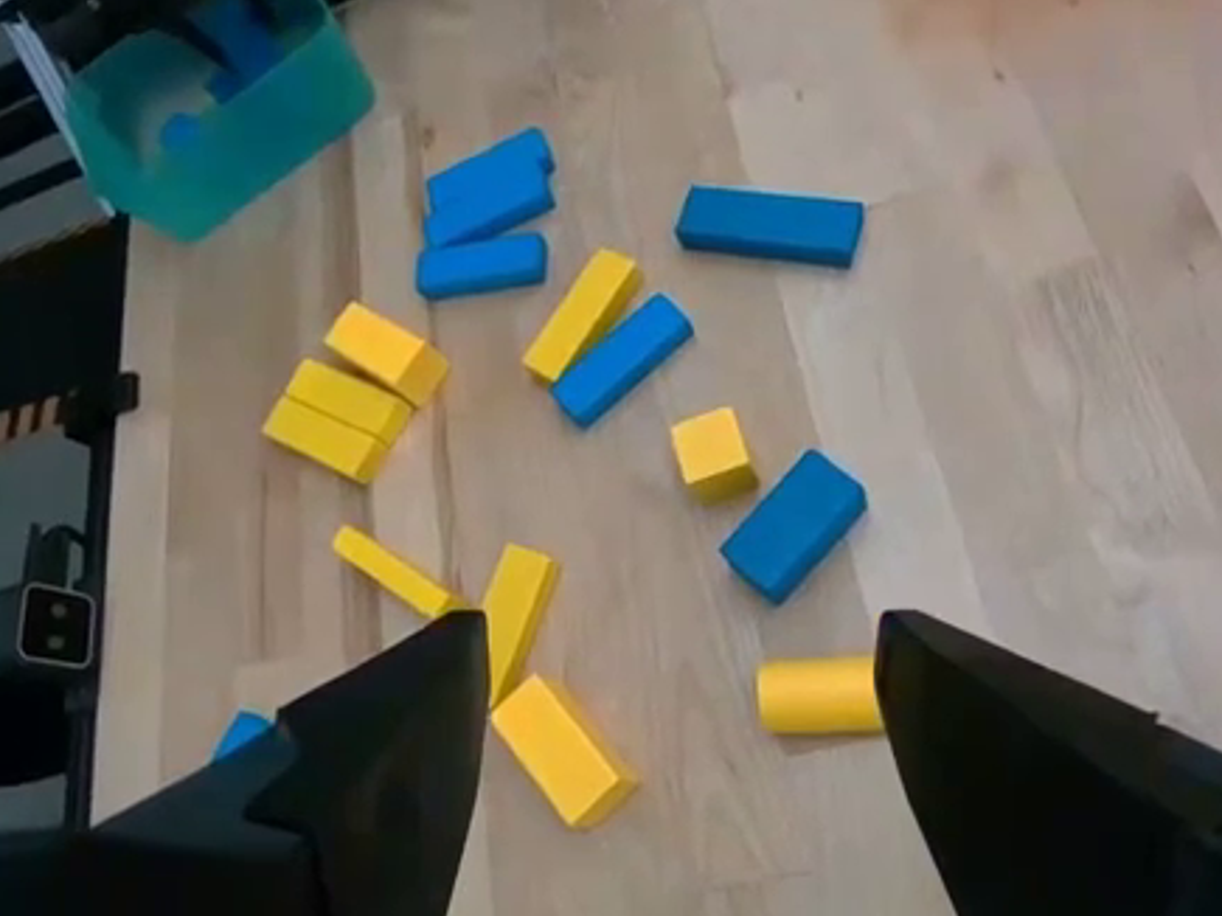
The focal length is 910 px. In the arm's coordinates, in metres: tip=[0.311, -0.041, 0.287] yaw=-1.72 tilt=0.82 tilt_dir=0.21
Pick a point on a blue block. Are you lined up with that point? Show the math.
Blue block: at (807, 512)
Spot straight below the gripper: (889, 802)
Error right in the image ≈ -0.018 m
Error up in the image ≈ 0.114 m
Image right, in the arm's axes = (cos(yaw), sin(yaw)) = (cos(-1.72), sin(-1.72)) = (-0.149, -0.989)
Image up, in the arm's axes = (-sin(yaw), cos(yaw)) = (0.989, -0.149)
Move = error right · image right + error up · image up = -0.018 · (-0.149, -0.989) + 0.114 · (0.989, -0.149) = (0.115, 0.001) m
Target = tip + move = (0.311, -0.041) + (0.115, 0.001) = (0.426, -0.040) m
Distance to move = √(0.115² + 0.001²) = 0.115 m
Lined up (within 0.02 m)? 0.115 ≥ 0.02, so no
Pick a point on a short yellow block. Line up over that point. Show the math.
Short yellow block: at (369, 341)
Spot straight below the gripper: (889, 802)
Error right in the image ≈ -0.242 m
Error up in the image ≈ 0.238 m
Image right, in the arm's axes = (cos(yaw), sin(yaw)) = (cos(-1.72), sin(-1.72)) = (-0.149, -0.989)
Image up, in the arm's axes = (-sin(yaw), cos(yaw)) = (0.989, -0.149)
Move = error right · image right + error up · image up = -0.242 · (-0.149, -0.989) + 0.238 · (0.989, -0.149) = (0.271, 0.204) m
Target = tip + move = (0.311, -0.041) + (0.271, 0.204) = (0.582, 0.163) m
Distance to move = √(0.271² + 0.204²) = 0.339 m
Lined up to begin with (within 0.02 m)? 0.339 ≥ 0.02, so no
